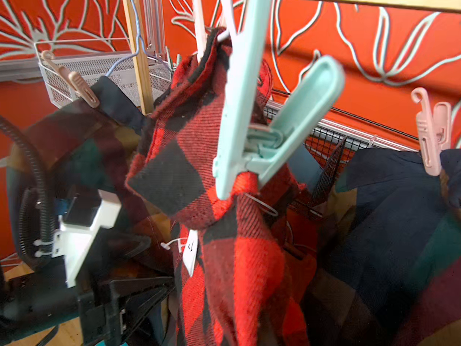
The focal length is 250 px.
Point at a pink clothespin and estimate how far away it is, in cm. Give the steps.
Position in the image: (433, 120)
Edge pixels: (418, 133), (451, 127)
Span in the image = sqrt((451 - 418)**2 + (133 - 127)**2) = 34 px
Actual span ~ 2.9 cm
Depth = focal length * actual span / span in the image = 250 * 2.9 / 34 = 21.3 cm
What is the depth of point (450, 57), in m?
0.370
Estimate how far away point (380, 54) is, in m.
0.421
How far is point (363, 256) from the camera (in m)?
0.291
